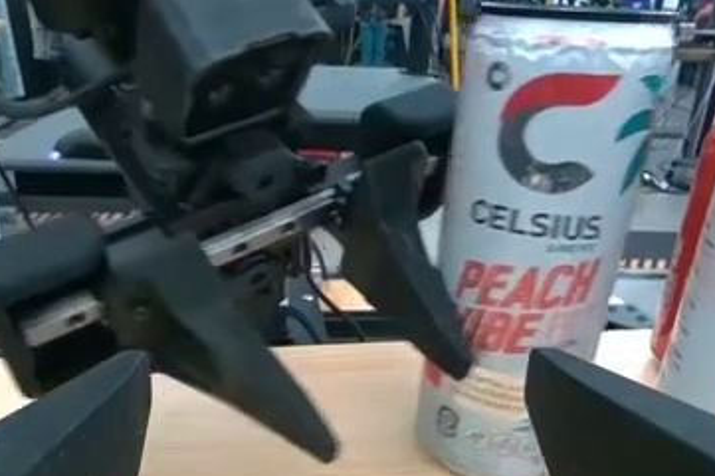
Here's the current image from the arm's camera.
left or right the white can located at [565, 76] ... right
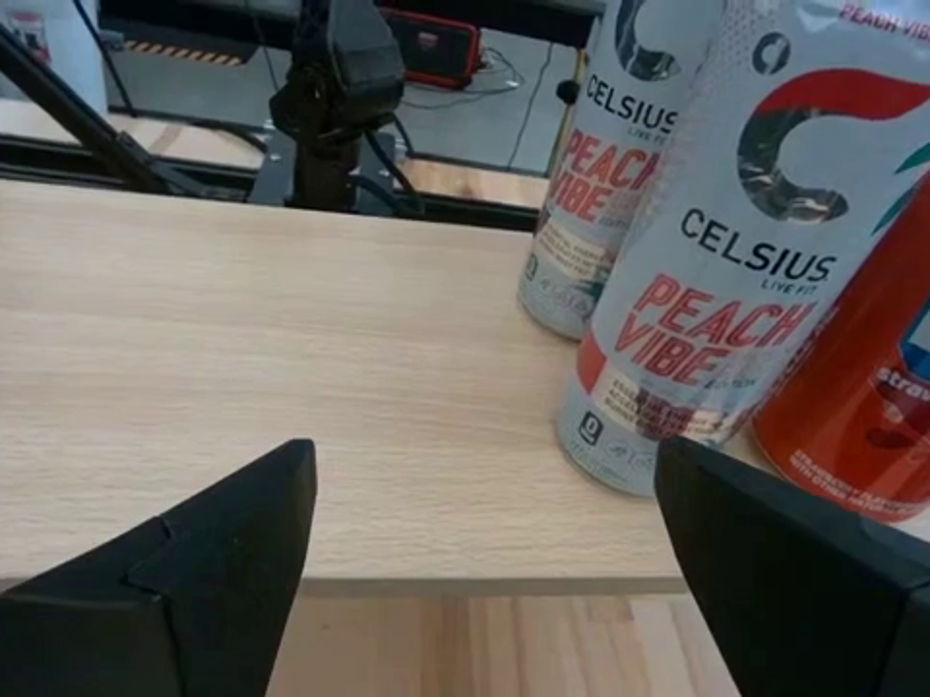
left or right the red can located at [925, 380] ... right
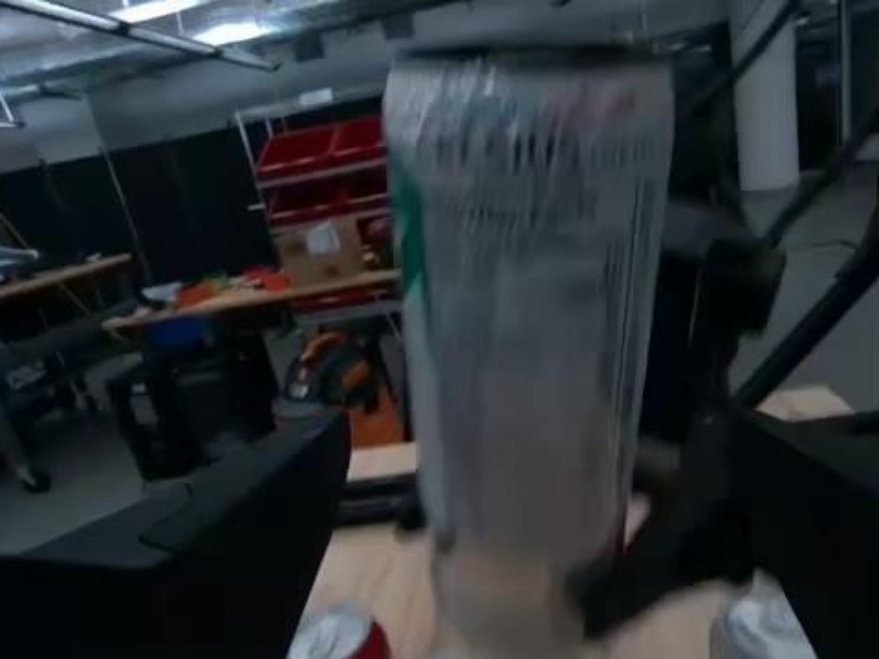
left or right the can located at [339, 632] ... left
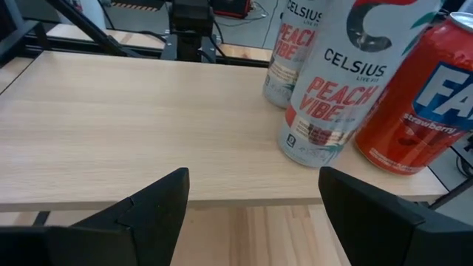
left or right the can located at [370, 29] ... right
